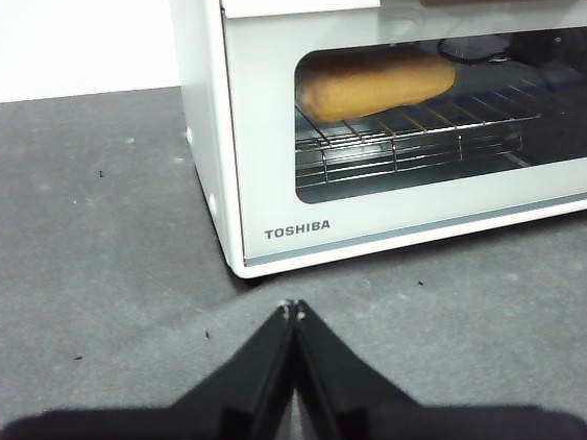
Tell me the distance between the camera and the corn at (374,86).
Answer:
approx. 28 centimeters
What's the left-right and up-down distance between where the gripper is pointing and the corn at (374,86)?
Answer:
5 centimeters right, 5 centimeters up
